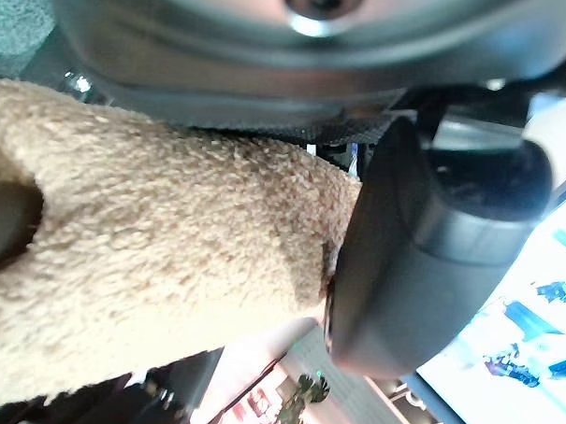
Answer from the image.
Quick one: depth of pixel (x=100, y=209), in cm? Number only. 6.8
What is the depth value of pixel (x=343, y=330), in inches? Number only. 3.0
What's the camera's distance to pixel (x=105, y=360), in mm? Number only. 72
